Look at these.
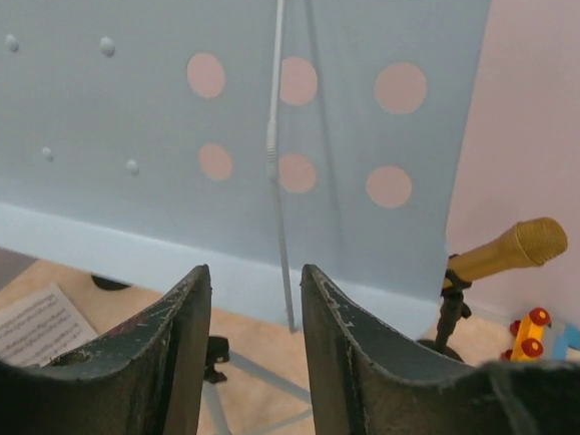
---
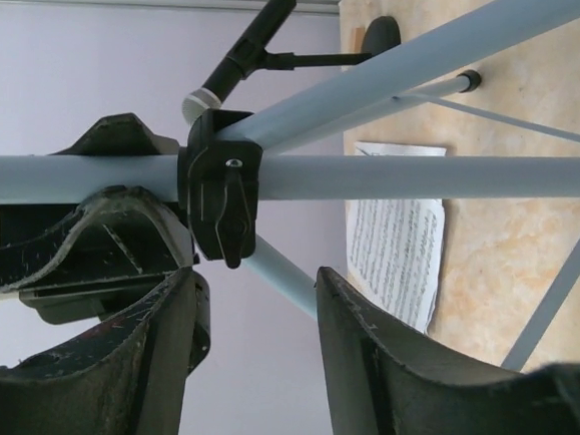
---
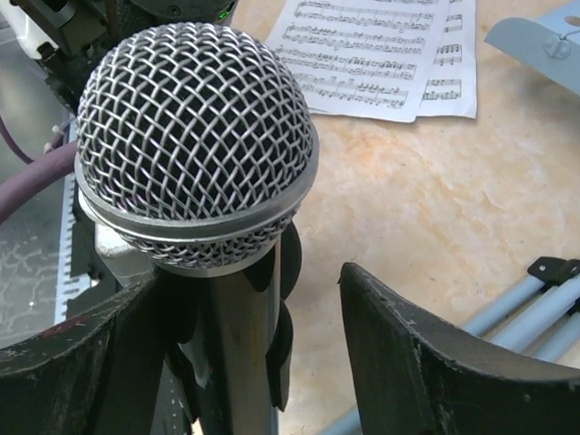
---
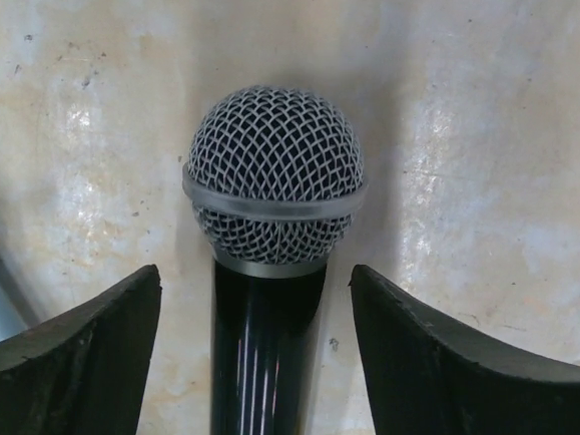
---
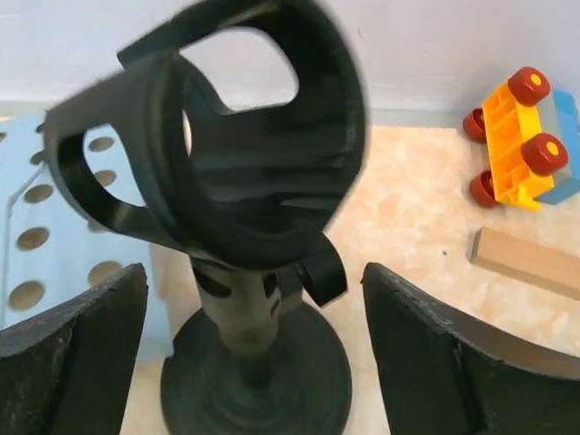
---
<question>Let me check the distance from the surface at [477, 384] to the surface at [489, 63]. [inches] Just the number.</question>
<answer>13.7</answer>
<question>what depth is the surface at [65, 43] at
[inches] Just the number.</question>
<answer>13.3</answer>
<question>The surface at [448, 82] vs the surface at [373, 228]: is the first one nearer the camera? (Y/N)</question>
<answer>N.</answer>
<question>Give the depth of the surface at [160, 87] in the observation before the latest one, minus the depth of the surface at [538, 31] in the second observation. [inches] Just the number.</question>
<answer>1.0</answer>
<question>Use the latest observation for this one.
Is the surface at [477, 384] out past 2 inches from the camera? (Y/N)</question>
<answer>Y.</answer>
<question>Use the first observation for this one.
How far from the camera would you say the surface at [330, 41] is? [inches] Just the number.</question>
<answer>6.6</answer>
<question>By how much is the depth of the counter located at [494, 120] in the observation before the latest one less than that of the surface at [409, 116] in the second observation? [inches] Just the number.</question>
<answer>16.0</answer>
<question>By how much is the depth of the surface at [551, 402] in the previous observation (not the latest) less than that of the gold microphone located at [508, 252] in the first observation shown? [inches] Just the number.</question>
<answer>16.1</answer>
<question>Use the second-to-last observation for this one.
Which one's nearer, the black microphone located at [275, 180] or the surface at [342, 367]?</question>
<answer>black microphone located at [275, 180]</answer>
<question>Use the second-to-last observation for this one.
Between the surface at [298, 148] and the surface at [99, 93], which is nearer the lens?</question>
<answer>surface at [298, 148]</answer>
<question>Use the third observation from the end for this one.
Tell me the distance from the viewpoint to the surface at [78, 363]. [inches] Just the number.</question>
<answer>2.8</answer>
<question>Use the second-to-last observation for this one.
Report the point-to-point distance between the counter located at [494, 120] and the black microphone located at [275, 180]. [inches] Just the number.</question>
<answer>3.1</answer>
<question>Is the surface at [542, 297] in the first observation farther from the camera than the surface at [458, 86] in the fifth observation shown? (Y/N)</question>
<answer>Y.</answer>
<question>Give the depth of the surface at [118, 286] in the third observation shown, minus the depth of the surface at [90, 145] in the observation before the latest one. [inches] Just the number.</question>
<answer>10.7</answer>
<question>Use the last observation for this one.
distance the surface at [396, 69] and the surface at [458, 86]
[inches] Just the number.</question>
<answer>2.3</answer>
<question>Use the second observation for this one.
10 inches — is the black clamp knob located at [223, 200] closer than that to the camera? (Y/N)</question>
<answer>Y.</answer>
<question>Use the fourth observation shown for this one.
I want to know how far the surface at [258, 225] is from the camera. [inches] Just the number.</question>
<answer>4.4</answer>
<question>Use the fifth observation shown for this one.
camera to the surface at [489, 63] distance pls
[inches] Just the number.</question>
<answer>14.1</answer>
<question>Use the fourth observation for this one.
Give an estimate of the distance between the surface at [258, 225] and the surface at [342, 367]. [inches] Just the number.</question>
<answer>3.7</answer>
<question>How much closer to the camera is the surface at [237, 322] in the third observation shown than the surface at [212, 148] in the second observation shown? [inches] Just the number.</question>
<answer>1.2</answer>
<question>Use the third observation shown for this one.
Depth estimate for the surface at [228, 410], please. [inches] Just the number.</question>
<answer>5.4</answer>
